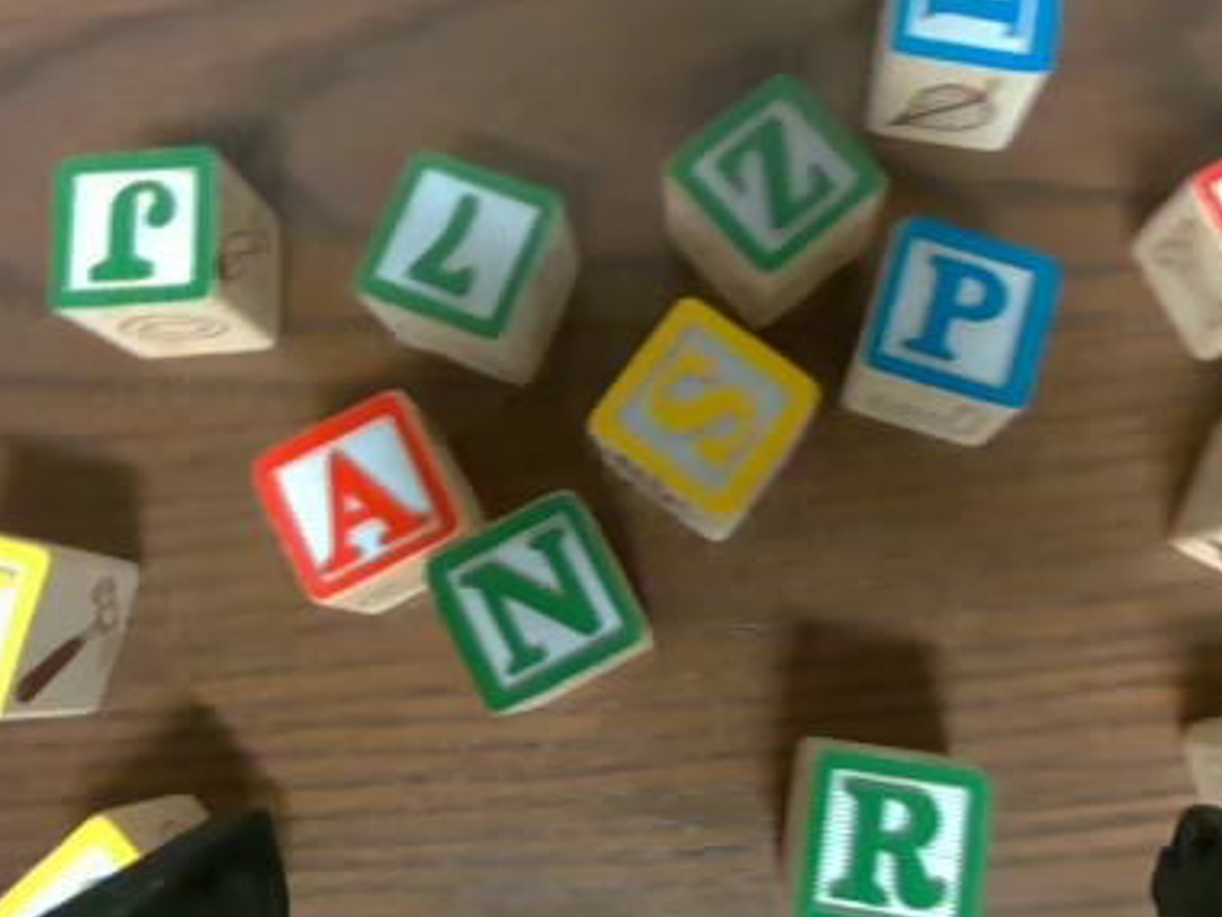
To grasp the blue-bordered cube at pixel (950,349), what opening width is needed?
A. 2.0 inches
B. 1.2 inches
B. 1.2 inches
